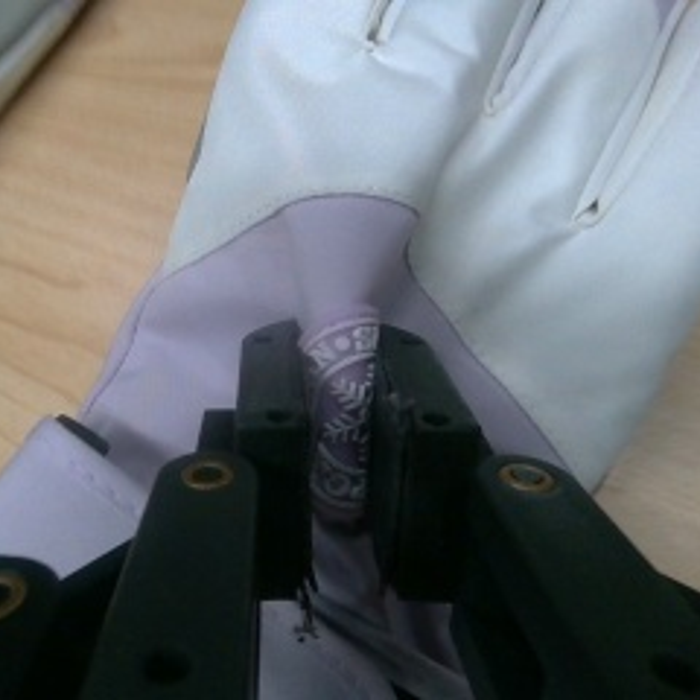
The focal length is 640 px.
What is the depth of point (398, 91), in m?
0.099
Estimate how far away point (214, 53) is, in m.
0.207
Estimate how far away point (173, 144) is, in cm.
19.2
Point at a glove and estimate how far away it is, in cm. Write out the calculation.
Location: (485, 164)
Endpoints: (189, 177), (632, 430)
Apparent size = √((632 − 189)² + (430 − 177)²) = 510 px
Physical size ≈ 9.4 cm
Distance from the camera = focal length × physical size ÷ apparent size = 640 × 9.4 ÷ 510 = 11.8 cm
